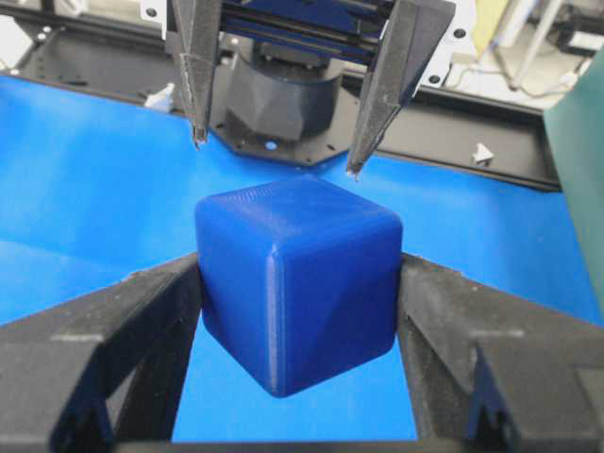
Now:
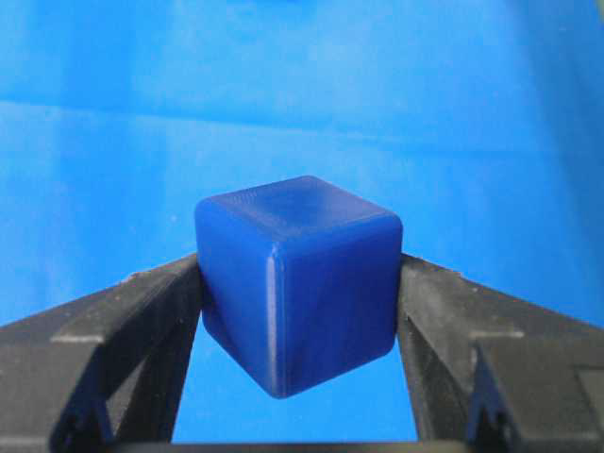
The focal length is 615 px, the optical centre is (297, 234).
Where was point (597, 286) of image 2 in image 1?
out of view
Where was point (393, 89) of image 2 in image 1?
hidden
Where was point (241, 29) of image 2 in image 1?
hidden
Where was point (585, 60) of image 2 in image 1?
[560, 290]
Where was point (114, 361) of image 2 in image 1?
on the gripper
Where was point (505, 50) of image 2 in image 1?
[487, 272]
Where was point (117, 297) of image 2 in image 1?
on the gripper
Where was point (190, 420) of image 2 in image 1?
out of view
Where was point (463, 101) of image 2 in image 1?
hidden
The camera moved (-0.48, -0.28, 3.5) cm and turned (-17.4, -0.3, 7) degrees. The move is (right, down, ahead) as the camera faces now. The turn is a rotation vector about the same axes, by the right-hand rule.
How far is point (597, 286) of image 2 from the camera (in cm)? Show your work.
In image 1: out of view, so can't triangulate
Depth by eye ≈ 47.5 cm
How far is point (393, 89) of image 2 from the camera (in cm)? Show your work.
In image 1: hidden, so can't triangulate
Depth by eye ≈ 53.7 cm
